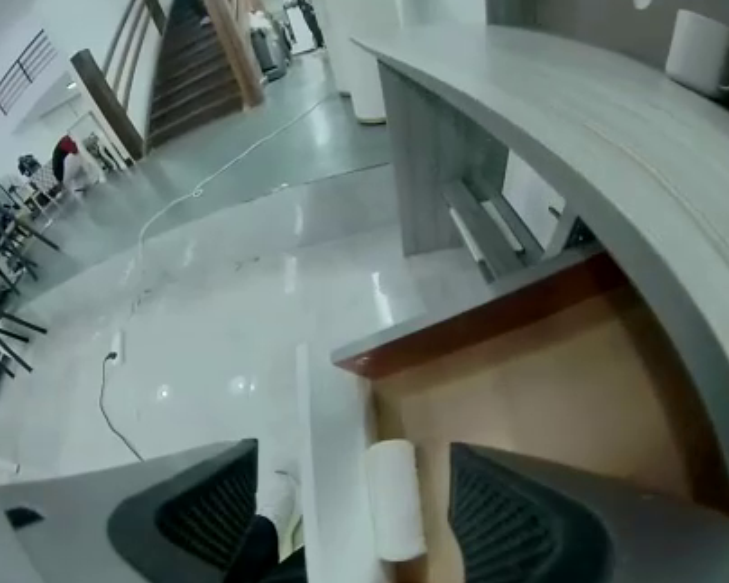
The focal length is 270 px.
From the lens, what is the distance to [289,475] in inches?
25.77

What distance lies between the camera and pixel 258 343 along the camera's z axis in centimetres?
94.2

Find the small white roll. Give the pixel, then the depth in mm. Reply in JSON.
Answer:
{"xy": [396, 500], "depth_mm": 162}

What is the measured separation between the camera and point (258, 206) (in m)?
1.04

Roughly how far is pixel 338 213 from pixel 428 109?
1.928 ft

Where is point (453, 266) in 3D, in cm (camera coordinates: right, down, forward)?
(34.5, -9.9, 102.8)

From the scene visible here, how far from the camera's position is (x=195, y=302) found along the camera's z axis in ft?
3.68

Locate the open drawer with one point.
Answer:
(563, 394)

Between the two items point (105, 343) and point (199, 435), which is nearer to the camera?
point (199, 435)

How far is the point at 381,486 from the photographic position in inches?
6.68

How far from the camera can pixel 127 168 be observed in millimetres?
2255

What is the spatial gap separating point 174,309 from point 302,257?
0.67 metres

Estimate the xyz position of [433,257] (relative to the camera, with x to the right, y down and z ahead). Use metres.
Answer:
(0.278, -0.138, 1.071)

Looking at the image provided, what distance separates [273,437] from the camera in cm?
72.8

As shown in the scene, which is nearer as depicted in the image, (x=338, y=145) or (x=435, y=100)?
(x=435, y=100)

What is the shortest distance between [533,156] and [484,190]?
0.78 metres

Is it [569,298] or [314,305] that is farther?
[314,305]

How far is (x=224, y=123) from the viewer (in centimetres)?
205.3

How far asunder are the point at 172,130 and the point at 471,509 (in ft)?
11.56
